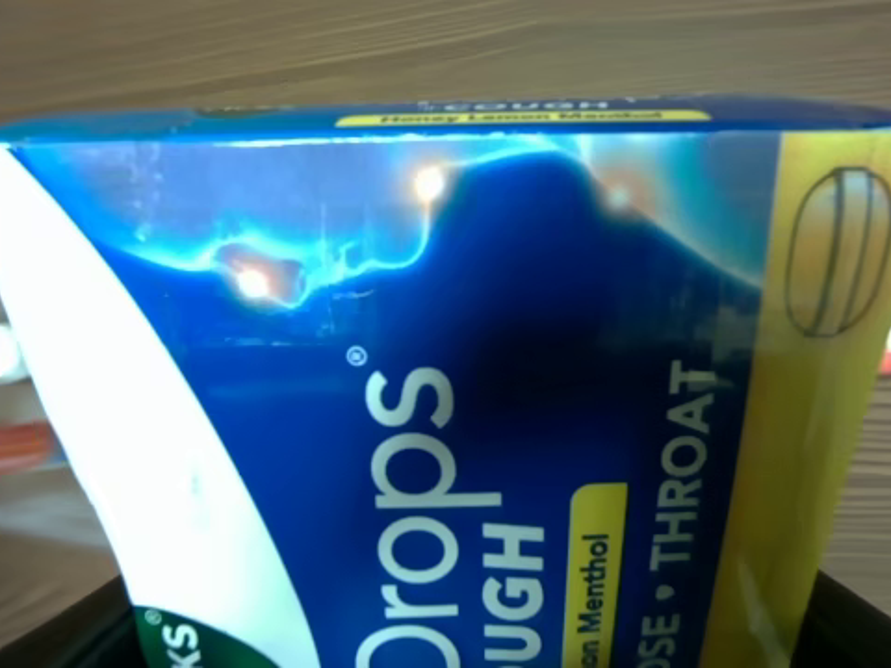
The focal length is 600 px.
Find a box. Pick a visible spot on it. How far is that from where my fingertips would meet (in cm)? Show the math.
Where the fingertips would meet: pixel (470, 552), depth ≈ 9.5 cm
Box: pixel (453, 344), depth ≈ 5.4 cm
Forward = object depth − fingertip depth = 5.4 − 9.5 = -4.1 cm
Right of the fingertips ≈ -0.1 cm
Down from the fingertips ≈ -3.4 cm
Straight-line distance = √(forward² + right² + down²) = √((-4.1)² + (-0.1)² + (-3.4)²) = 5.3 cm
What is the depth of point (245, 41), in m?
0.450
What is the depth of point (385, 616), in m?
0.065
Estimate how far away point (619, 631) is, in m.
0.065
